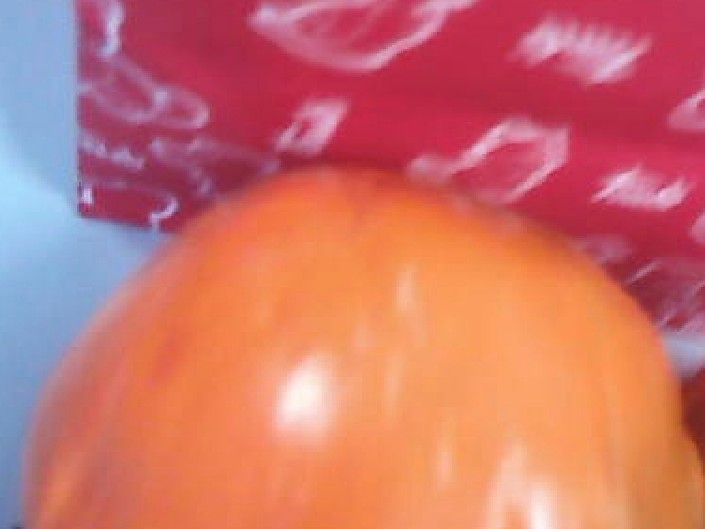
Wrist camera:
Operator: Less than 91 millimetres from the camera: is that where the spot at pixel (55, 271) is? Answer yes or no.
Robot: No
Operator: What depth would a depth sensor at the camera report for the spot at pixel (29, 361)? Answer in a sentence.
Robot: It's about 141 millimetres away.
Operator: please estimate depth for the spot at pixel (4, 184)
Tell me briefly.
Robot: Approximately 145 millimetres.
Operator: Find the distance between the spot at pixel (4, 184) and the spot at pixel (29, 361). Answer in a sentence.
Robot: The distance is about 29 millimetres.
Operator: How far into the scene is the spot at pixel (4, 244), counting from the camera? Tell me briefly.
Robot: Looks like 143 millimetres.
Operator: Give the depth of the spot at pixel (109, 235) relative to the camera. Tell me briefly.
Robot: Close to 148 millimetres.
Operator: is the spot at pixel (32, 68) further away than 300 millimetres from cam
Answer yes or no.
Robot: No
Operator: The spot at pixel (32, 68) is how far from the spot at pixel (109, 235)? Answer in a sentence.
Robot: That's roughly 31 millimetres.
